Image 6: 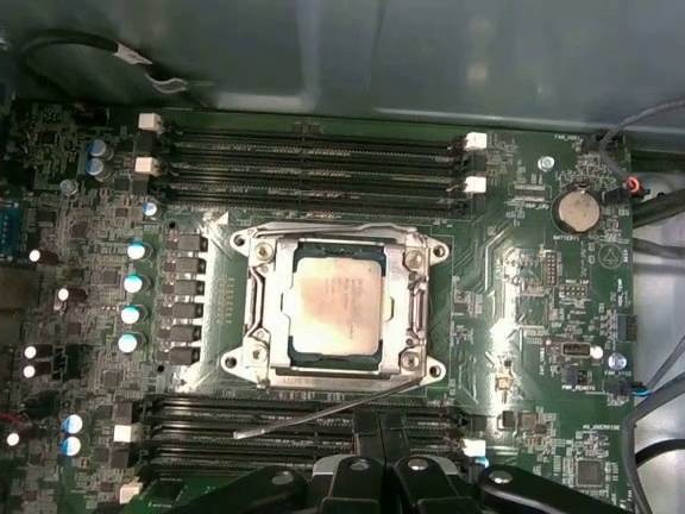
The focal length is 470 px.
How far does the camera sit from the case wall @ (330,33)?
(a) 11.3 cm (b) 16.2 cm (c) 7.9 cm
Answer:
(b)
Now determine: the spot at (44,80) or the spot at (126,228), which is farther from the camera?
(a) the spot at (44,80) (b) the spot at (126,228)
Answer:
(b)
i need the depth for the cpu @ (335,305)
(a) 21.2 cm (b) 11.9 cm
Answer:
(a)
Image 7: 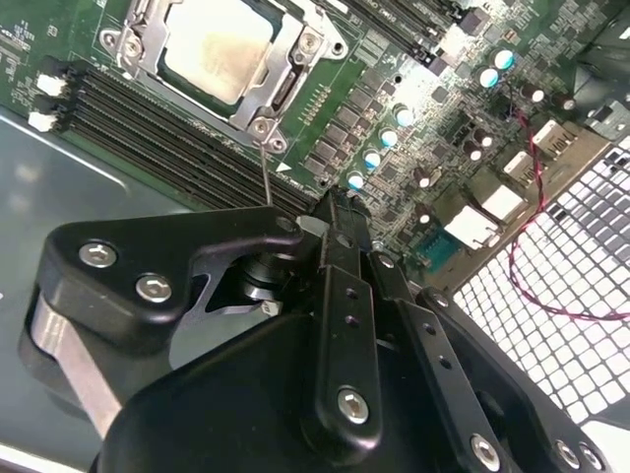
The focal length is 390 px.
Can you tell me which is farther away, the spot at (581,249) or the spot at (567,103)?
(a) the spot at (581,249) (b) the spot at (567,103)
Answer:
(b)
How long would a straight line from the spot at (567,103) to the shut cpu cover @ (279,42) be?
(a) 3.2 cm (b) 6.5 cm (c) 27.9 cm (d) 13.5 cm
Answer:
(d)
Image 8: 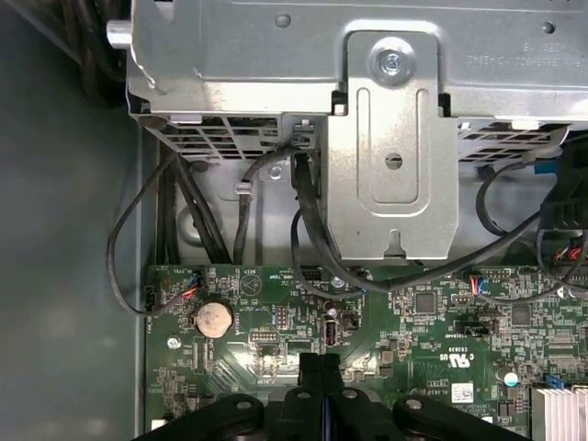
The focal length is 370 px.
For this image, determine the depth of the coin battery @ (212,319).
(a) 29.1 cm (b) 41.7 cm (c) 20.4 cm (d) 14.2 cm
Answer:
(c)
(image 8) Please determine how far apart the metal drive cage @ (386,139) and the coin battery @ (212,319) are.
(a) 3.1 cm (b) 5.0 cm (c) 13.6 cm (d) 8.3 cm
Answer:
(c)
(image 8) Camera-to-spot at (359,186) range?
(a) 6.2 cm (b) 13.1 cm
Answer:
(b)
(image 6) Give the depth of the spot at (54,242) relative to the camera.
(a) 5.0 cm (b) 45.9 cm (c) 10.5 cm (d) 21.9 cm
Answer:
(d)
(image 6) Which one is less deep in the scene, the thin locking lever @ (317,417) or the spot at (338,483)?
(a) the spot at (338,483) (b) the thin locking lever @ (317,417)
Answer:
(a)
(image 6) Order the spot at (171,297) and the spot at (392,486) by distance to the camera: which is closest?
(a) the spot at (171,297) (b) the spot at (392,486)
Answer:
(b)
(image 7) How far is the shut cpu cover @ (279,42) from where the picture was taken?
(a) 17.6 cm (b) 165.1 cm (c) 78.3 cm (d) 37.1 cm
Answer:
(a)
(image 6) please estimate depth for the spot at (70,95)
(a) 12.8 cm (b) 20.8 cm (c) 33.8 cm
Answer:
(b)
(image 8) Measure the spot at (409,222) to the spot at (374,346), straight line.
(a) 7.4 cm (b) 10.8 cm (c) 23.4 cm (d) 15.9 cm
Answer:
(b)
